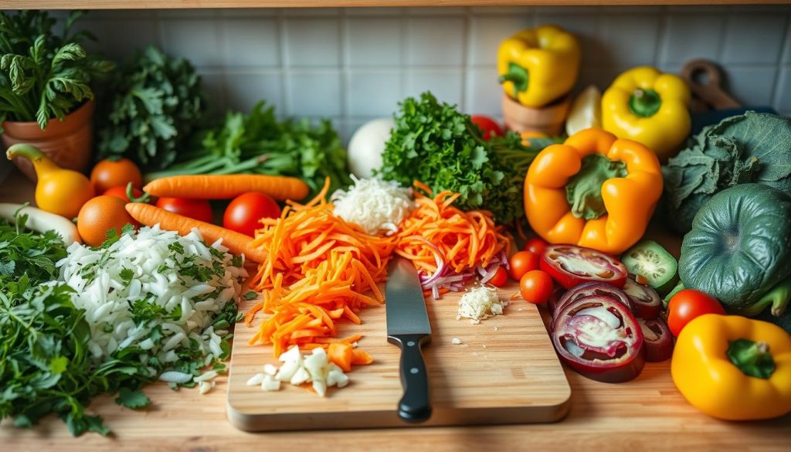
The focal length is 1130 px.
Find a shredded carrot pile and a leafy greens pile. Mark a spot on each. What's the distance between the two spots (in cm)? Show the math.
Shredded carrot pile: at (315, 275), depth ≈ 102.7 cm
Leafy greens pile: at (267, 149), depth ≈ 123.6 cm
Offset in the image plane ≈ 14.4 cm
Depth offset = 123.6 - 102.7 = 20.9 cm
Distance = √(offset in the image plane² + depth offset²) = √(14.4² + 20.9²) = 25.4 cm
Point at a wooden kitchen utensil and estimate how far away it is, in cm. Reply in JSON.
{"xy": [457, 373], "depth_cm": 94.7}
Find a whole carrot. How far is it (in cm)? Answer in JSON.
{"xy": [227, 187], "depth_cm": 117.1}
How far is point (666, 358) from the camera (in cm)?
97.9
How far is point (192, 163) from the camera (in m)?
1.212
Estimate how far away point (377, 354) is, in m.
0.971
